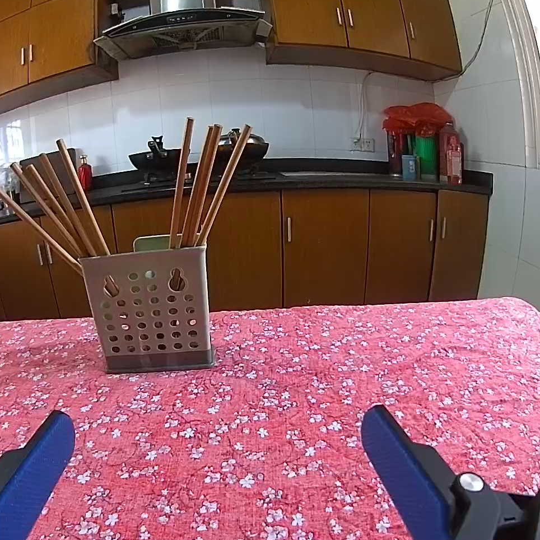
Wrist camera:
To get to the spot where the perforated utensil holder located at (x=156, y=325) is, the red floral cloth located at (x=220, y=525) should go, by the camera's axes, 69 millimeters to the left, 131 millimeters up and 165 millimeters forward.
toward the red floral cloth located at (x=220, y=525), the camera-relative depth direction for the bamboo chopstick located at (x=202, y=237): closer
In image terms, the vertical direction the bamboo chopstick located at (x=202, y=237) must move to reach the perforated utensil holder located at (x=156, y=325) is down.
